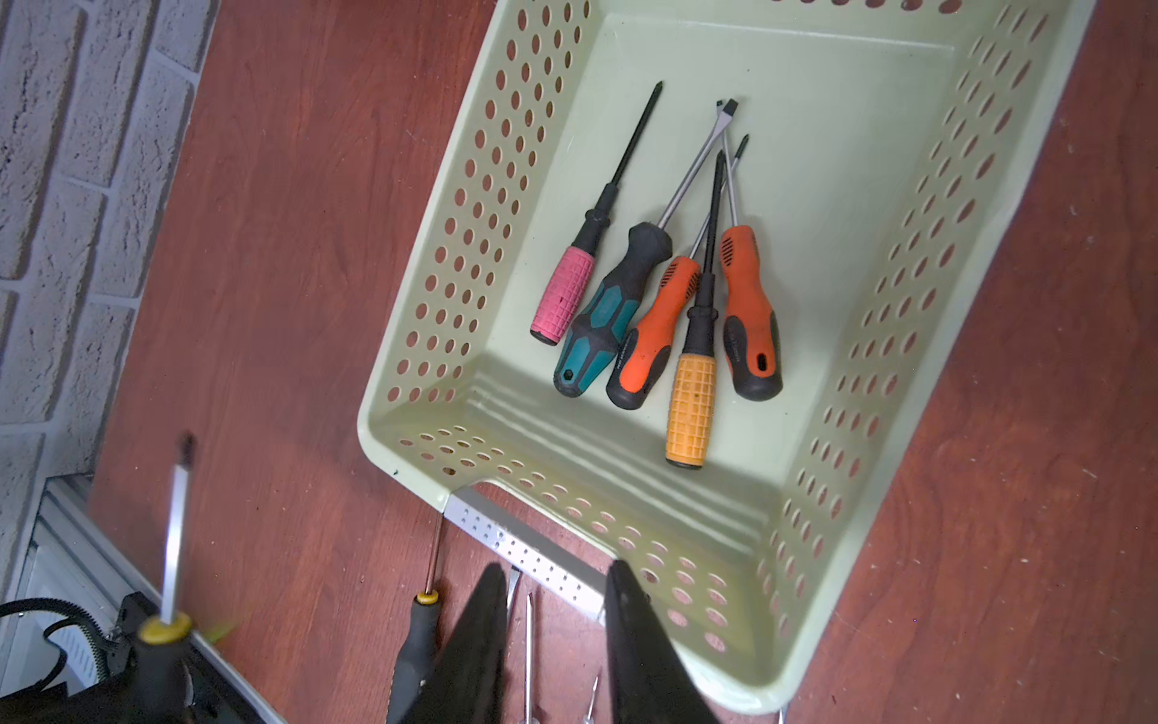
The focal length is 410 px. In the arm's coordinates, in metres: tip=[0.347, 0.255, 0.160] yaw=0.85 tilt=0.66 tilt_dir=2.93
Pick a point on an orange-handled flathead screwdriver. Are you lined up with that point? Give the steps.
Orange-handled flathead screwdriver: pixel (645, 350)
Where the gripper would land if it went straight down: (655, 479)
Error right in the picture ≈ -0.001 m
Error up in the picture ≈ 0.066 m
Picture right, in the arm's axes = (cos(yaw), sin(yaw)) = (cos(0.85), sin(0.85)) = (0.660, 0.751)
Picture up, in the arm's axes = (-sin(yaw), cos(yaw)) = (-0.751, 0.660)
Move = error right · picture right + error up · picture up = -0.001 · (0.660, 0.751) + 0.066 · (-0.751, 0.660) = (-0.050, 0.043) m
New position = tip + move = (0.347, 0.255) + (-0.050, 0.043) = (0.297, 0.298) m
Distance to move = √((-0.050)² + 0.043²) = 0.066 m
Lined up (within 0.02 m)? 0.066 ≥ 0.02, so no
